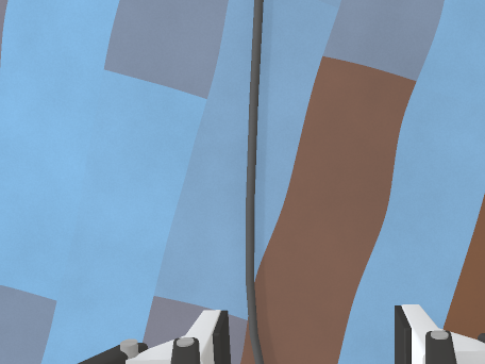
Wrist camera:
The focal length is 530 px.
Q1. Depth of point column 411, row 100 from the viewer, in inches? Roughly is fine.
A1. 9

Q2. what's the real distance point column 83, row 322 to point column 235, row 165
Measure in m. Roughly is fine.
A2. 0.11

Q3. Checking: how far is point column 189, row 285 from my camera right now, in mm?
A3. 260

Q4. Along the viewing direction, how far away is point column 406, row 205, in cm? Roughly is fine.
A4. 24

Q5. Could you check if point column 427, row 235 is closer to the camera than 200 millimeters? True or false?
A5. False.

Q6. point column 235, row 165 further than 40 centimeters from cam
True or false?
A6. False.

